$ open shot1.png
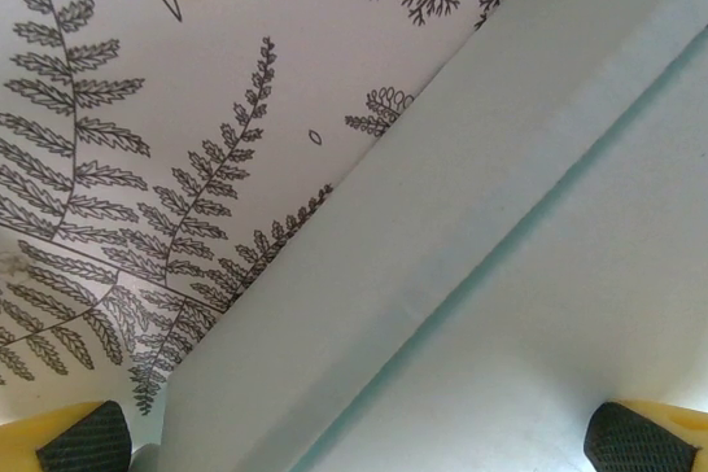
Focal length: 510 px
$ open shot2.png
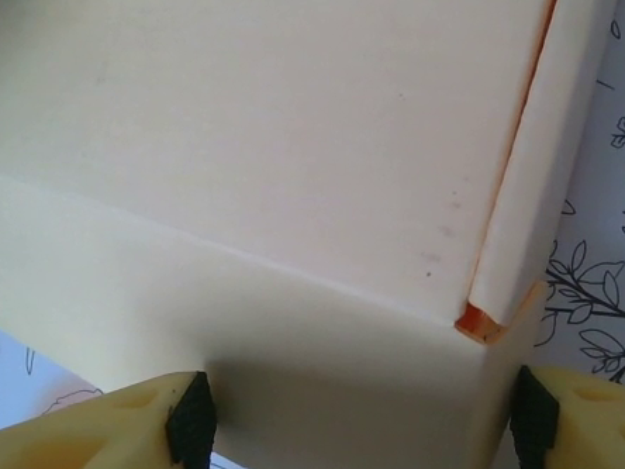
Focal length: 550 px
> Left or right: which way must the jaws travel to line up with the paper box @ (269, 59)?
left
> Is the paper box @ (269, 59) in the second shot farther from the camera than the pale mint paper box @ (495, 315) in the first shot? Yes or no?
yes
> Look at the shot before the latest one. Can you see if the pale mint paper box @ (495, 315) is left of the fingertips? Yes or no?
no
